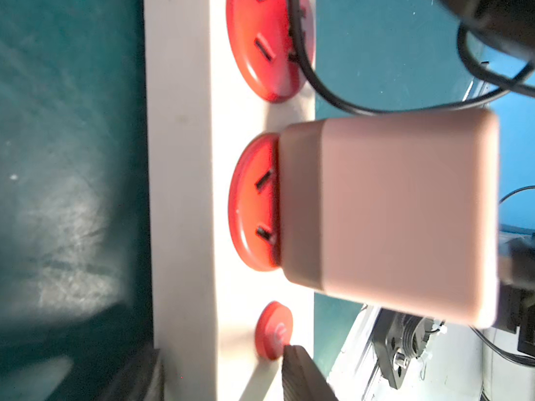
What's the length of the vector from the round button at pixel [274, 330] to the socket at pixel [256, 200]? 4 cm
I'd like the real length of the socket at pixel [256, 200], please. 3 cm
